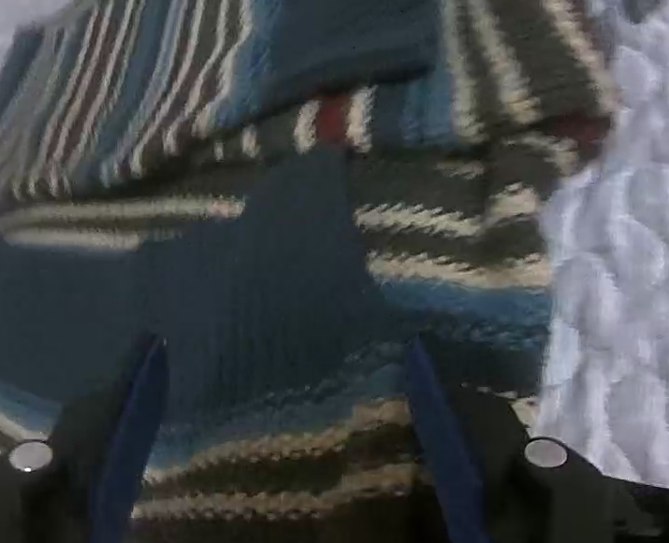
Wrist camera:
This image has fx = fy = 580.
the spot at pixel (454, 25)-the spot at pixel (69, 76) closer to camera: the spot at pixel (454, 25)
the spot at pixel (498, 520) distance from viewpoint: 8 centimeters
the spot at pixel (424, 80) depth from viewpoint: 19 centimeters
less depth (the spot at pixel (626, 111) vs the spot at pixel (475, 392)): the spot at pixel (475, 392)
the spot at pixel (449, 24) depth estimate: 19 centimeters
